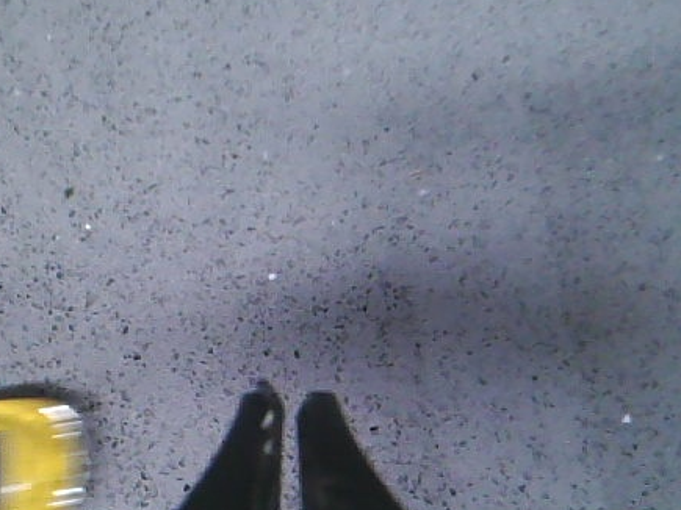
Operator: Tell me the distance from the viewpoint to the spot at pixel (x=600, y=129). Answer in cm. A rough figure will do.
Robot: Approx. 33 cm
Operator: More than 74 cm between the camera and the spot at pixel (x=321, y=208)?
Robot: No
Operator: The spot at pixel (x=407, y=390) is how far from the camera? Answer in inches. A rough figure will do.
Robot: Approx. 11 in
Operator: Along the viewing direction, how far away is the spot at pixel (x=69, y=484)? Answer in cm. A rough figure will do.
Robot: Approx. 24 cm
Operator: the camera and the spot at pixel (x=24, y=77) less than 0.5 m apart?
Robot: Yes
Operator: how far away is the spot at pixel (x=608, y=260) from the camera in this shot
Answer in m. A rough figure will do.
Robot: Approx. 0.32 m
